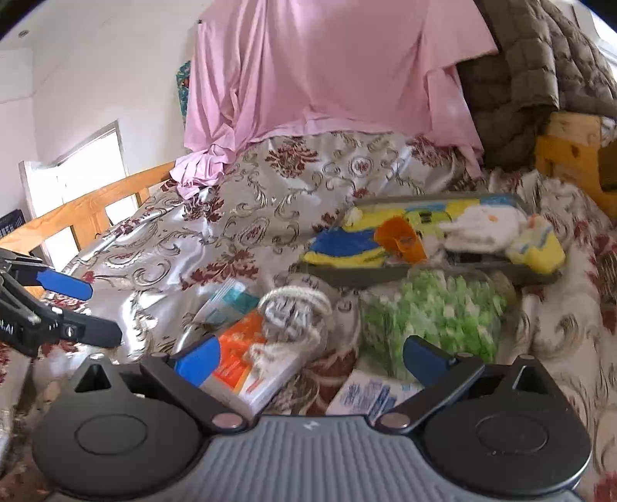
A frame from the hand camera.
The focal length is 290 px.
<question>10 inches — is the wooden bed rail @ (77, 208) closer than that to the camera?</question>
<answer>No.</answer>
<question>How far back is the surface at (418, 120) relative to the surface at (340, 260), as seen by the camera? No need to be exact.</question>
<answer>Around 16 inches deeper.</answer>
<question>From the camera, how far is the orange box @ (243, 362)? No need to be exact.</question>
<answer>It's roughly 10 inches from the lens.</answer>
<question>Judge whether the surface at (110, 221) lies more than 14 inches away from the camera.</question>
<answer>Yes.</answer>
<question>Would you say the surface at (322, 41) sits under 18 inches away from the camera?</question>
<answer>No.</answer>
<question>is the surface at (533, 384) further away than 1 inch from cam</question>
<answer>Yes.</answer>
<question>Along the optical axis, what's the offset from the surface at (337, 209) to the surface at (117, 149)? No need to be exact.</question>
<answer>Roughly 27 inches farther from the camera.</answer>
